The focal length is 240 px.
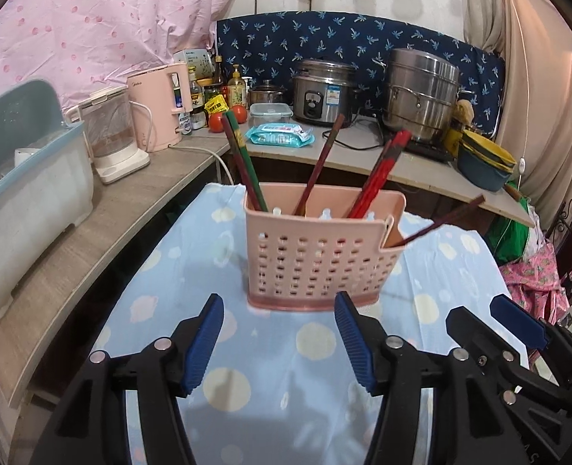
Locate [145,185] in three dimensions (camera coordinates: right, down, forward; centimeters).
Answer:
(-29.9, -10.0, 43.8)

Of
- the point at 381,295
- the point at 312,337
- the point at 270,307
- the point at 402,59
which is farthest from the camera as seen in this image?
the point at 402,59

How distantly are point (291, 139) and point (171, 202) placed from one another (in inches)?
15.17

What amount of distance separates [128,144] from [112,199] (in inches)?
7.35

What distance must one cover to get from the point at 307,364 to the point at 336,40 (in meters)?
1.172

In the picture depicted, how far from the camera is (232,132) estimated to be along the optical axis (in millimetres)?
209

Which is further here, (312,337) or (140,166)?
(140,166)

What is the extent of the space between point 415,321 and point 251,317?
0.229 meters

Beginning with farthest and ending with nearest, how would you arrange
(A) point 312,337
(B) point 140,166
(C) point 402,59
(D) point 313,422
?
1. (C) point 402,59
2. (B) point 140,166
3. (A) point 312,337
4. (D) point 313,422

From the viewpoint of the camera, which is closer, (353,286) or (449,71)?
(353,286)

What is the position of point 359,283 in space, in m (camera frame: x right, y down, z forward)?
(0.091, 0.063, 0.281)

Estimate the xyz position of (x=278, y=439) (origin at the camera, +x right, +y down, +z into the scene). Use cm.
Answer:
(-0.6, 21.3, 17.6)

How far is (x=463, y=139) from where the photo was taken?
2.006 feet

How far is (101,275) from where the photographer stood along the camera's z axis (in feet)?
0.957

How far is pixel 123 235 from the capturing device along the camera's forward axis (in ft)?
1.061

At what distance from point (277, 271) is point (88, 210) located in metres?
0.407

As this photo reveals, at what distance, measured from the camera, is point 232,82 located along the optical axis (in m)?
0.883

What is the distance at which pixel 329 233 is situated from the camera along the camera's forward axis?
22.1 cm

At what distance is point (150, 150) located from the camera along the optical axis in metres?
0.572

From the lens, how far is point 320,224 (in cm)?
21.2

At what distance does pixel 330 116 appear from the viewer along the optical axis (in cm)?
80.6

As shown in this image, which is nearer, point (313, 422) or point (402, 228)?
point (313, 422)

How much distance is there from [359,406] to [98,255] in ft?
1.356
